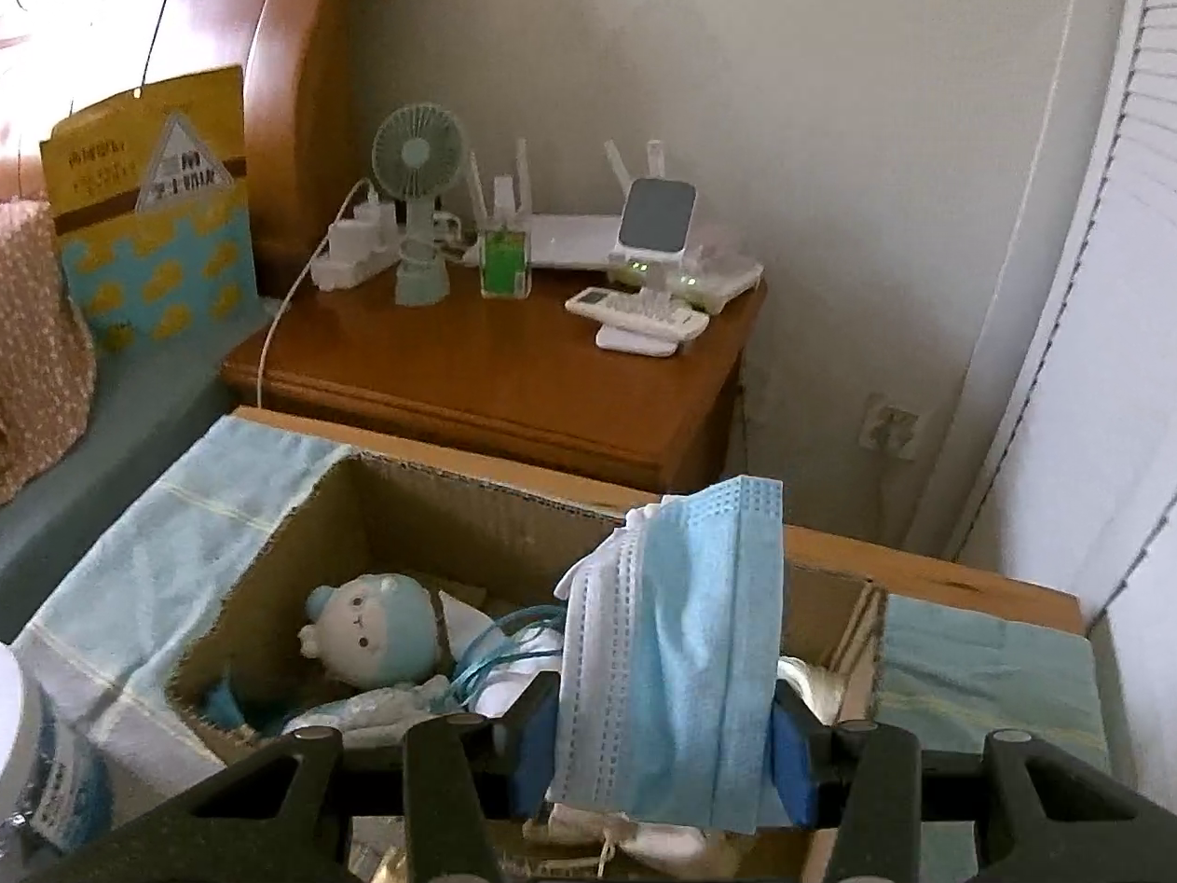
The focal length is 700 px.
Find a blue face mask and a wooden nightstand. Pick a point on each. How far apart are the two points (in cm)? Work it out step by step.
Blue face mask: pixel (676, 605), depth ≈ 13.6 cm
Wooden nightstand: pixel (494, 378), depth ≈ 56.9 cm
Offset in the image plane ≈ 20.6 cm
Depth offset = 56.9 − 13.6 = 43.3 cm
Straight-line distance = √(offset in the image plane² + depth offset²) = √(20.6² + 43.3²) = 48.0 cm
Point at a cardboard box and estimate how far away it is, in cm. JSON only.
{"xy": [375, 517], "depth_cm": 29.2}
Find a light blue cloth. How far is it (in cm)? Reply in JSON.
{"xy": [960, 676], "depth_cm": 29.8}
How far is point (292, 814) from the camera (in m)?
0.06
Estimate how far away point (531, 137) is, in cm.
75.6
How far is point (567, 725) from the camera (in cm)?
12.4
